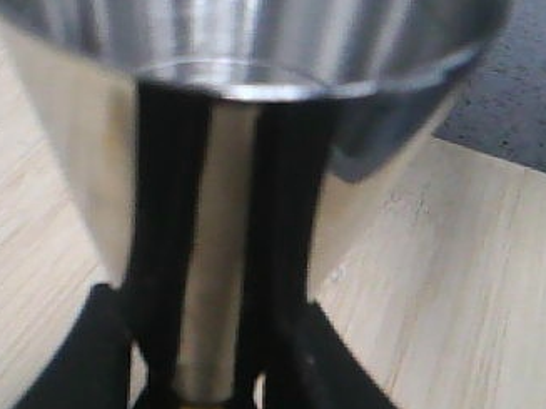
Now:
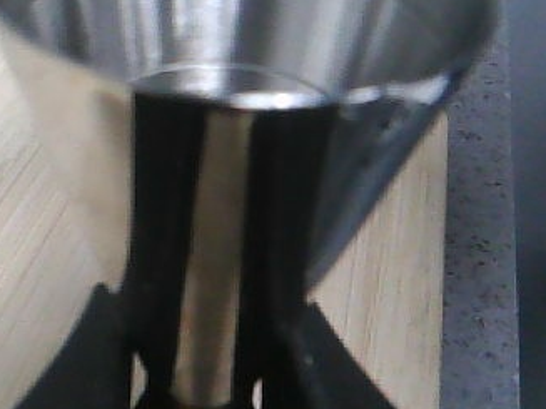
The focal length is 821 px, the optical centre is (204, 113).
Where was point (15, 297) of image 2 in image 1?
hidden
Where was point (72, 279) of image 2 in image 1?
hidden
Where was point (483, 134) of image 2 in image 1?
out of view
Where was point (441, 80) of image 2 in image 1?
on the gripper
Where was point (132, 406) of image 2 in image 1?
on the gripper
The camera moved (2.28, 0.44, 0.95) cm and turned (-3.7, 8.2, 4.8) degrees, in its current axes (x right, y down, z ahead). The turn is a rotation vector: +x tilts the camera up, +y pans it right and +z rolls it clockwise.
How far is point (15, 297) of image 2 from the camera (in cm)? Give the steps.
In image 1: hidden, so can't triangulate
Depth by eye ≈ 19.3 cm
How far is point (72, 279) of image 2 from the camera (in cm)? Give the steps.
In image 1: hidden, so can't triangulate
Depth by eye ≈ 20.0 cm
